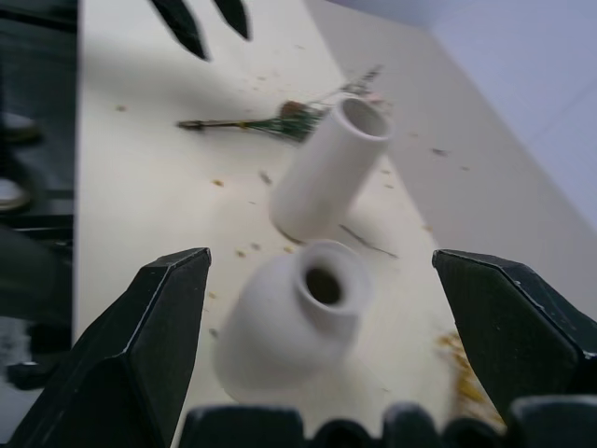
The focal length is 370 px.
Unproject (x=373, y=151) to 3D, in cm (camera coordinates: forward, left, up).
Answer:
(30.6, -6.6, 6.0)

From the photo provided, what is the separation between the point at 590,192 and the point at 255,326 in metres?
0.668

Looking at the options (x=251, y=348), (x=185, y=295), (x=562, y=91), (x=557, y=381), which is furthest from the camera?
(x=562, y=91)

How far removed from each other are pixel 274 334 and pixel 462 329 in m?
0.135

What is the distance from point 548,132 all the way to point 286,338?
0.707 metres

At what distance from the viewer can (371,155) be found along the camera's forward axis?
1.013ft

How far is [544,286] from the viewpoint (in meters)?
0.071

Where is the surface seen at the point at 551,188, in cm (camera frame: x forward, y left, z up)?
(70.9, -50.3, 6.9)

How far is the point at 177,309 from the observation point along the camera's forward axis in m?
0.077

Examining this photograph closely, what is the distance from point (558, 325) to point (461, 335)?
0.098ft

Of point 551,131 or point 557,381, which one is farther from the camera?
point 551,131

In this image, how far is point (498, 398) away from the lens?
0.074 metres

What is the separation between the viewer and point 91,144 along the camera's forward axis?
365 mm

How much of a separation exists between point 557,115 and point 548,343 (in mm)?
771

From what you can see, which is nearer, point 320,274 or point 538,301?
point 538,301

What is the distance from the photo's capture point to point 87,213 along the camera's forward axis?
0.321m

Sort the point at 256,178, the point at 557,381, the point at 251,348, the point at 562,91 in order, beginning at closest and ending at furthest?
1. the point at 557,381
2. the point at 251,348
3. the point at 256,178
4. the point at 562,91

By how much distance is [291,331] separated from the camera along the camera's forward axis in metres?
0.204

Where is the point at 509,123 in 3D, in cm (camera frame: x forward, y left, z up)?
(73.0, -43.4, 20.0)

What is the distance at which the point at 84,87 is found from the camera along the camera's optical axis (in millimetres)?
403

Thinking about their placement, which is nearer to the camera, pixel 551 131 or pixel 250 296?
pixel 250 296

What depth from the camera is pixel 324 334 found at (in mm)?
205

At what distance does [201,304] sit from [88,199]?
286mm
